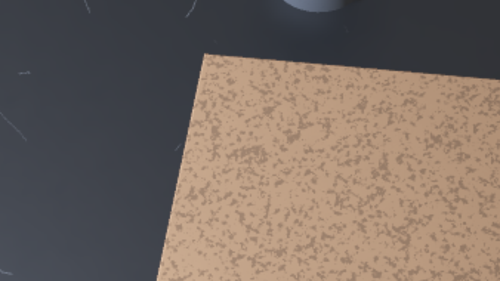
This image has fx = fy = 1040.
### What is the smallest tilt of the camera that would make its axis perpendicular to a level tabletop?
32 deg

